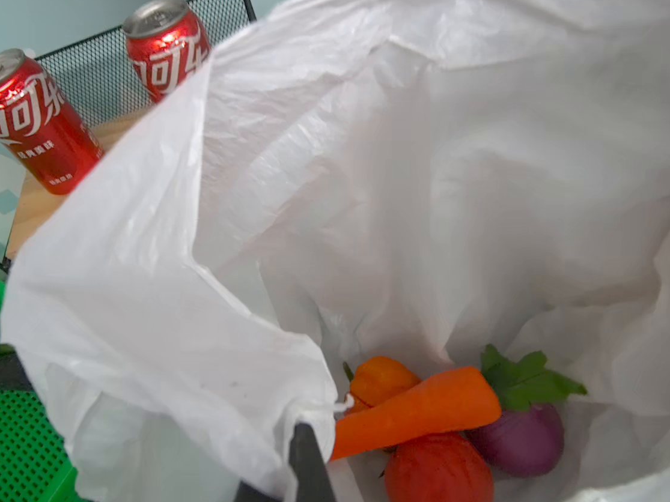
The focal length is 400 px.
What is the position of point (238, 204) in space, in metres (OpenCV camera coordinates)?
(-0.050, -0.023, 0.199)

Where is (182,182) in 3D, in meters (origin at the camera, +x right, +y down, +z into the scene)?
(-0.047, -0.020, 0.117)

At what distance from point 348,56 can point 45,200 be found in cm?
34.7

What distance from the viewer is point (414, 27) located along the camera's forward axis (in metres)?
0.157

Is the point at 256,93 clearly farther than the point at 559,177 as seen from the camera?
No

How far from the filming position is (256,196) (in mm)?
200

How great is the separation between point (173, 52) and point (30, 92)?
12.1cm

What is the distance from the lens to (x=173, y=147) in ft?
0.383

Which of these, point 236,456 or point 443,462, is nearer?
point 236,456

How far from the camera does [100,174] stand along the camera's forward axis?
0.354 feet

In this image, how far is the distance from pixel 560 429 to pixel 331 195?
0.237m

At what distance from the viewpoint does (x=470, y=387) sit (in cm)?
30.4

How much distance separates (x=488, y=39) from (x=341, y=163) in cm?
8.2

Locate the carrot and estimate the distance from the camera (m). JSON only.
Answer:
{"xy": [418, 411], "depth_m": 0.310}

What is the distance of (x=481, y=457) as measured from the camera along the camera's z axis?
310 millimetres

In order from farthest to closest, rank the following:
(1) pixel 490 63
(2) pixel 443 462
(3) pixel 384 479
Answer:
(3) pixel 384 479
(2) pixel 443 462
(1) pixel 490 63

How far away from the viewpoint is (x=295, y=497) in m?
0.073

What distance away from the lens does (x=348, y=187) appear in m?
0.229
